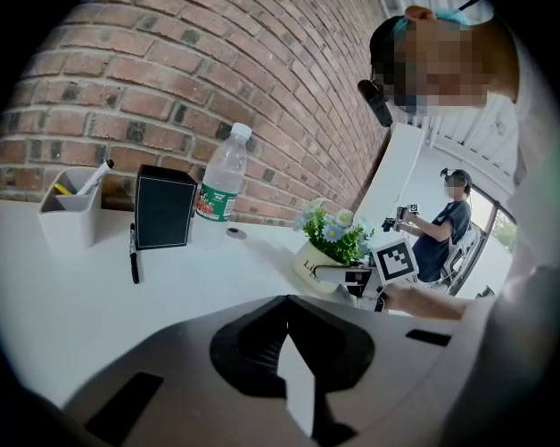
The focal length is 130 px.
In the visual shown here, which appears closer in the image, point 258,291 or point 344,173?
point 258,291

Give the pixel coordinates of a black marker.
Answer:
[134, 255]

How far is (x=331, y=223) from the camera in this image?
0.795 feet

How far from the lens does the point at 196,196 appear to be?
31.7 centimetres

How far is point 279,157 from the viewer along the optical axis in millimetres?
419

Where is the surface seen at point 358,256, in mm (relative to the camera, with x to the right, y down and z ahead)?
(150, 64, 233)

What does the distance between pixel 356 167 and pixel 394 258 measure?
0.839 metres

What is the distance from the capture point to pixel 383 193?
90.9 centimetres

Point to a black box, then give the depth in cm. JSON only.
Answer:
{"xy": [163, 208], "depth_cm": 16.2}

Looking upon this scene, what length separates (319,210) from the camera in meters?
0.256

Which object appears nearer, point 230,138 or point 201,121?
point 230,138

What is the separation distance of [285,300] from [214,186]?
187 mm

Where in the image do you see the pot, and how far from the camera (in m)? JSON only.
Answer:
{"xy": [313, 264], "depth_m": 0.261}

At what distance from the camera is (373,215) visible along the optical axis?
0.964 metres

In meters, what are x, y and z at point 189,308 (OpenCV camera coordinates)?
(-0.109, 0.102, 0.128)

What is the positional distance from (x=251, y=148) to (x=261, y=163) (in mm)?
57

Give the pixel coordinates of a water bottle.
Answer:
(219, 187)

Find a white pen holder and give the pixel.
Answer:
[71,210]

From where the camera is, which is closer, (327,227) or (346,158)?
(327,227)

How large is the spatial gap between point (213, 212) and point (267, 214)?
1.037 ft

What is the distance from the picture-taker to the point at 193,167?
27.8 cm

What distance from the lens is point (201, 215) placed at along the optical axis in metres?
0.209
